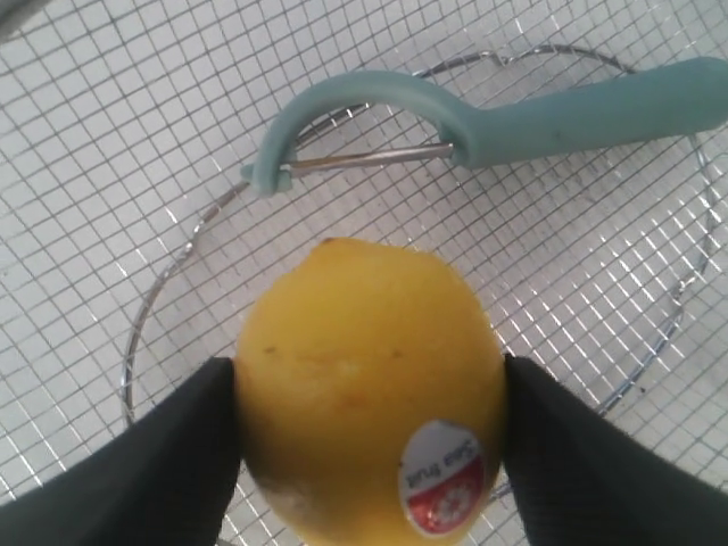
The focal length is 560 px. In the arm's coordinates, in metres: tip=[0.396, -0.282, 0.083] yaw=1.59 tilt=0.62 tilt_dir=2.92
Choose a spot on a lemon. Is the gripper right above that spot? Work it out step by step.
Lemon: at (370, 386)
Where the gripper would land: (370, 397)
Gap right in the image ≈ -0.005 m
Gap up in the image ≈ 0.003 m
Image right, in the arm's axes = (cos(yaw), sin(yaw)) = (cos(1.59), sin(1.59)) = (-0.019, 1.000)
Image up, in the arm's axes = (-sin(yaw), cos(yaw)) = (-1.000, -0.019)
Move = gap right · image right + gap up · image up = -0.005 · (-0.019, 1.000) + 0.003 · (-1.000, -0.019) = (-0.003, -0.005) m
Target = tip + move = (0.396, -0.282) + (-0.003, -0.005) = (0.393, -0.287) m
Distance to move = √((-0.003)² + (-0.005)²) = 0.006 m
Lined up (within 0.02 m)? 0.006 < 0.02, so yes
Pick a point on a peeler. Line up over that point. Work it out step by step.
Peeler: at (547, 121)
Where the gripper would land: (370, 397)
Gap right in the image ≈ 0.059 m
Gap up in the image ≈ 0.081 m
Image right, in the arm's axes = (cos(yaw), sin(yaw)) = (cos(1.59), sin(1.59)) = (-0.019, 1.000)
Image up, in the arm's axes = (-sin(yaw), cos(yaw)) = (-1.000, -0.019)
Move = gap right · image right + gap up · image up = 0.059 · (-0.019, 1.000) + 0.081 · (-1.000, -0.019) = (-0.082, 0.057) m
Target = tip + move = (0.396, -0.282) + (-0.082, 0.057) = (0.314, -0.225) m
Distance to move = √((-0.082)² + 0.057²) = 0.100 m
Already lined up (within 0.02 m)? 0.100 ≥ 0.02, so no
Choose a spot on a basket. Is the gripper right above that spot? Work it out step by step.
Basket: at (92, 171)
Where the gripper would land: (370, 397)
Gap right in the image ≈ -0.068 m
Gap up in the image ≈ 0.056 m
Image right, in the arm's axes = (cos(yaw), sin(yaw)) = (cos(1.59), sin(1.59)) = (-0.019, 1.000)
Image up, in the arm's axes = (-sin(yaw), cos(yaw)) = (-1.000, -0.019)
Move = gap right · image right + gap up · image up = -0.068 · (-0.019, 1.000) + 0.056 · (-1.000, -0.019) = (-0.055, -0.069) m
Target = tip + move = (0.396, -0.282) + (-0.055, -0.069) = (0.341, -0.351) m
Distance to move = √((-0.055)² + (-0.069)²) = 0.088 m
Lined up (within 0.02 m)? 0.088 ≥ 0.02, so no
